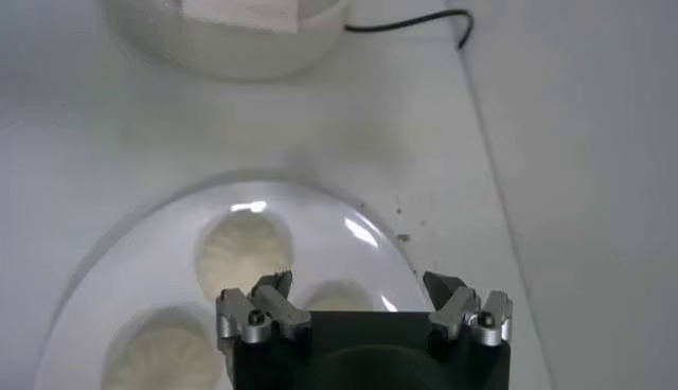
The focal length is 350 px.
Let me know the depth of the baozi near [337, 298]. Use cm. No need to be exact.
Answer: 34 cm.
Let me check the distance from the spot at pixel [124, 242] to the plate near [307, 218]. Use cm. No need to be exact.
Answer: 16 cm.
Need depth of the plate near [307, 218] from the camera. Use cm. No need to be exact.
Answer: 34 cm.
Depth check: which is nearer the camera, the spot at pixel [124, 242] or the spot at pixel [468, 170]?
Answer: The spot at pixel [124, 242].
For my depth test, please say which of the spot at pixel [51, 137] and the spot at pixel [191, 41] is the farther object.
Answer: The spot at pixel [191, 41].
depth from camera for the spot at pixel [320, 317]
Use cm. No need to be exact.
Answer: 16 cm.
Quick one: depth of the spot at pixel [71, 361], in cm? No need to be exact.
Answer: 26 cm.
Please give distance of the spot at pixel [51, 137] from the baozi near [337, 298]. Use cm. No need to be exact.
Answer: 29 cm.
